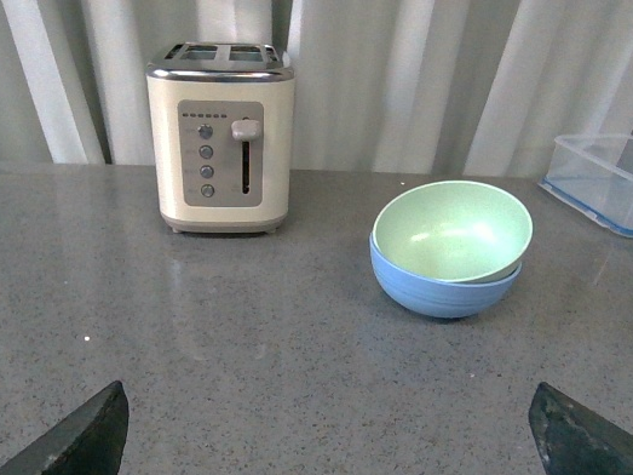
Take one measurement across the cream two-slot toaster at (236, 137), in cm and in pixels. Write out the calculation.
Physical size ≈ 14.1 cm
Endpoints: (154, 137), (291, 137)
Apparent size = 291 − 154 = 137 px
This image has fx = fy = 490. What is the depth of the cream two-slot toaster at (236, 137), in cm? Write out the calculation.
Depth = focal length × physical size ÷ apparent size = 490 × 14.1 ÷ 137 = 50.4 cm
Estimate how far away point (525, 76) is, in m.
0.702
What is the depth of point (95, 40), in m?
0.668
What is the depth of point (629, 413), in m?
0.352
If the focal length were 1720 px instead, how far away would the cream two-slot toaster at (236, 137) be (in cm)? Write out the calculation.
Depth = focal length × physical size ÷ apparent size = 1720 × 14.1 ÷ 137 = 177.0 cm
